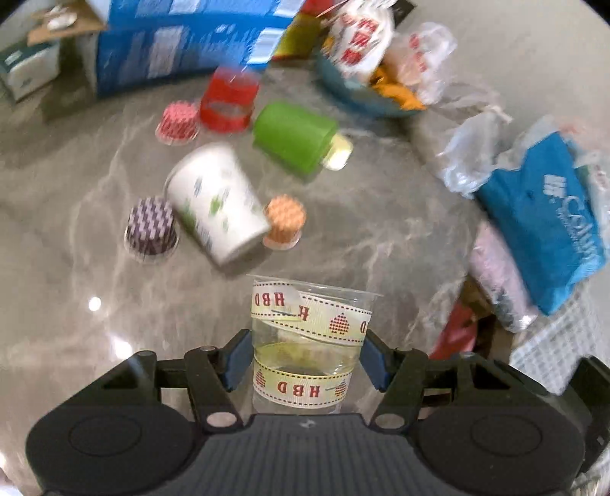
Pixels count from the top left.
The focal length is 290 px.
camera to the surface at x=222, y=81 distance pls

0.251 meters

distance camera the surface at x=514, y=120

0.579 meters

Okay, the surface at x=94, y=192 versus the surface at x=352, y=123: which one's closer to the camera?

The surface at x=94, y=192

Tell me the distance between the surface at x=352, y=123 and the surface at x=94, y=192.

0.412 meters

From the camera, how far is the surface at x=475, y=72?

0.457 meters

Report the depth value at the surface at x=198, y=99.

0.316 meters

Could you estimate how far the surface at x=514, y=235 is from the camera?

0.511 meters

